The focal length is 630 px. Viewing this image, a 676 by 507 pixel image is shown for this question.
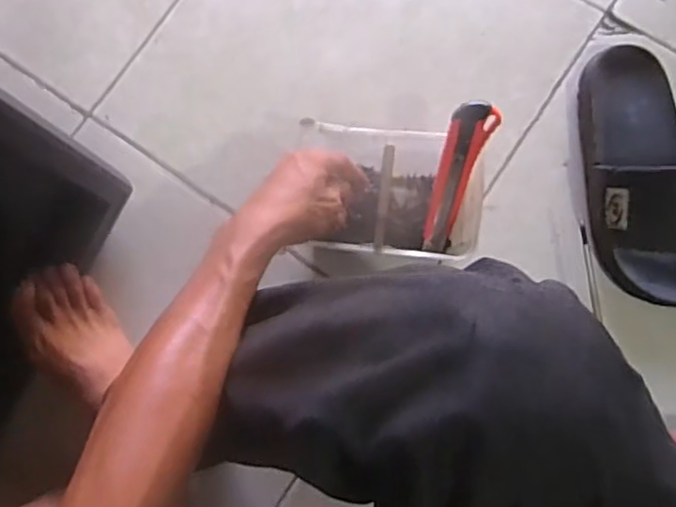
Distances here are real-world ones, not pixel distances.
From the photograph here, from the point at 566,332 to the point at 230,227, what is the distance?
270mm

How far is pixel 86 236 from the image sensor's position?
0.598 metres

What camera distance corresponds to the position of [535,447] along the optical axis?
0.240 m

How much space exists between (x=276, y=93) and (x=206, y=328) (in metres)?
0.345

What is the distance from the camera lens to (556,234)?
0.634 m

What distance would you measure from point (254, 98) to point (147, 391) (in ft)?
1.285

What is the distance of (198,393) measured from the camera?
14.76 inches

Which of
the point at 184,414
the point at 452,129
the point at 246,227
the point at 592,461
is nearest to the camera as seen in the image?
the point at 592,461

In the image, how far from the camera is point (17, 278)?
54.5cm

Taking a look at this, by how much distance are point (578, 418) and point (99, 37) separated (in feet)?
2.102

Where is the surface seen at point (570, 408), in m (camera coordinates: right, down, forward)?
(0.089, 0.059, 0.243)

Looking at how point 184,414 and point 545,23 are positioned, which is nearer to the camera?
point 184,414

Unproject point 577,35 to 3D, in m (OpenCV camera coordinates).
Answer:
(0.252, -0.230, 0.668)

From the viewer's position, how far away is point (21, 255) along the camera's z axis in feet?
1.779

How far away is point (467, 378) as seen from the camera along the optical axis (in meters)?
0.250

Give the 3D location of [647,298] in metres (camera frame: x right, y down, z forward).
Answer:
(0.290, 0.042, 0.594)

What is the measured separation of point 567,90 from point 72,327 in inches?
21.21

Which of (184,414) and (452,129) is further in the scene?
(452,129)

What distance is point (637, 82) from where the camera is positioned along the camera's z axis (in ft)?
2.062

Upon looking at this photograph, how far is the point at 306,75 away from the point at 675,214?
1.266 feet

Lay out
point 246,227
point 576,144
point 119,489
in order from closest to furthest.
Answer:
point 119,489
point 246,227
point 576,144

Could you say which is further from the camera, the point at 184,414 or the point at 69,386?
the point at 69,386

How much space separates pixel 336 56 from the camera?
2.194ft
